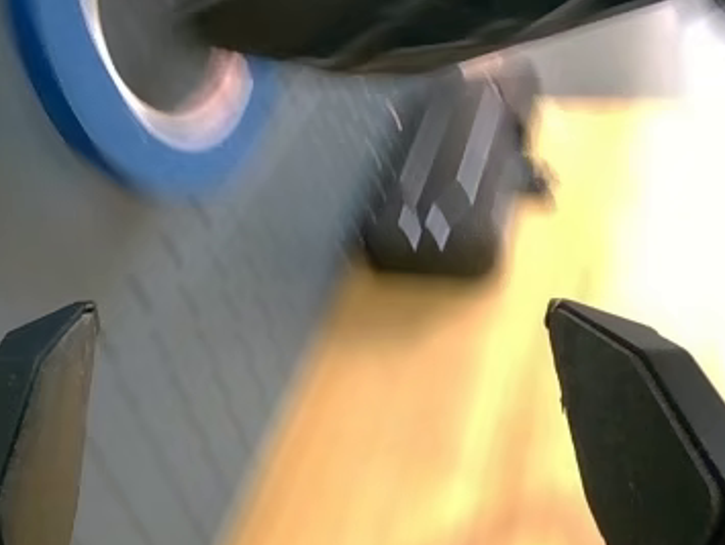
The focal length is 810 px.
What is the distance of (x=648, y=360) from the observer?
0.107m

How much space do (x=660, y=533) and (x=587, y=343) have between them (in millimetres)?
33

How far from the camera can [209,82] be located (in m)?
0.288

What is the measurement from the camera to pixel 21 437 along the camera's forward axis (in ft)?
0.287

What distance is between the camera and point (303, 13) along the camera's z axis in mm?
194

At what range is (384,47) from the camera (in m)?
0.197

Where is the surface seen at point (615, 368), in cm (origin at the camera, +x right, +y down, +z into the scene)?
(3.4, 1.3, 11.2)

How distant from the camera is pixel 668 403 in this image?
3.94 inches

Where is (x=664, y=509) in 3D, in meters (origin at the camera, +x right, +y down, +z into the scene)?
(0.036, 0.028, 0.097)

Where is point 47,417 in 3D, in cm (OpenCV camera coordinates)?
(-4.0, 1.8, 9.8)

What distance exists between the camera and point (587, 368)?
12.2 cm

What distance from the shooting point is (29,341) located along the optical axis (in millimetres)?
106

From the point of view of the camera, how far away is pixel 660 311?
0.428 metres
